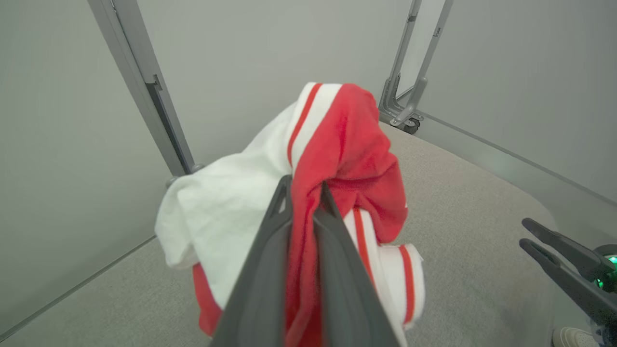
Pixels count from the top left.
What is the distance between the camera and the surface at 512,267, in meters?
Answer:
about 0.348 meters
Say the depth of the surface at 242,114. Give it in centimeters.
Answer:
about 64.3 centimeters
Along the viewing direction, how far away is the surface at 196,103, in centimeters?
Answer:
about 53.7 centimeters
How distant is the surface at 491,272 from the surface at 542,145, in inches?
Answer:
about 23.6 inches
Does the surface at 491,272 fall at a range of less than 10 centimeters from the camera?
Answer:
no
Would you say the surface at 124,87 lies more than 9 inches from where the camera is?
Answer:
yes
